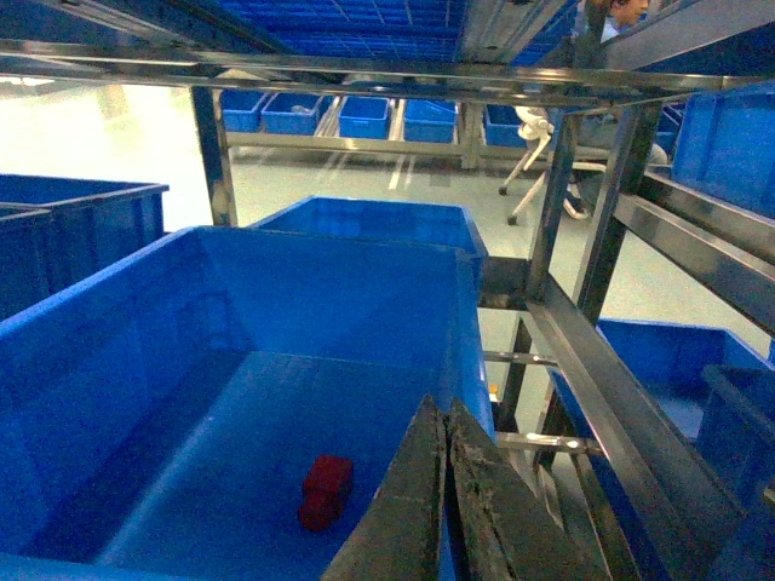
Input: How much does the red block near (327, 489) measure along its longest side?
Output: 0.058 m
Input: How wide is the red block near (327, 489) from the gripper's point of view?
Output: 0.038 m
Input: How much distance separates the camera from the red block near (327, 489)?
Output: 0.385 m
